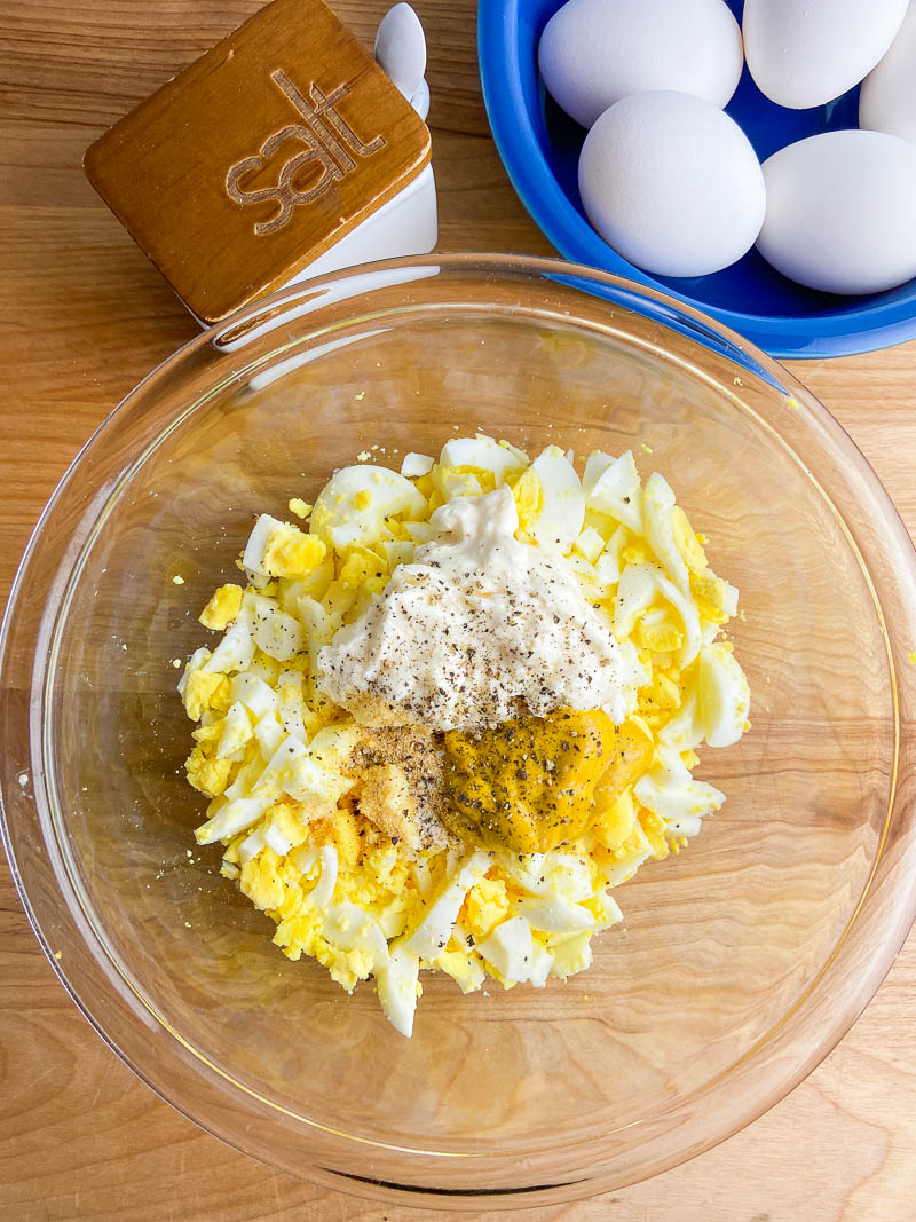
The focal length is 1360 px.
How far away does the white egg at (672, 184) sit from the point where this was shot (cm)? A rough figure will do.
35 cm
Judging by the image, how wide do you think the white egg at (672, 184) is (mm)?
45 mm
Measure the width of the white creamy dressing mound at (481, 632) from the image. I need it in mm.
74 mm
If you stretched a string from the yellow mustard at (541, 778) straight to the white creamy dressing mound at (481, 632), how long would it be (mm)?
40 mm
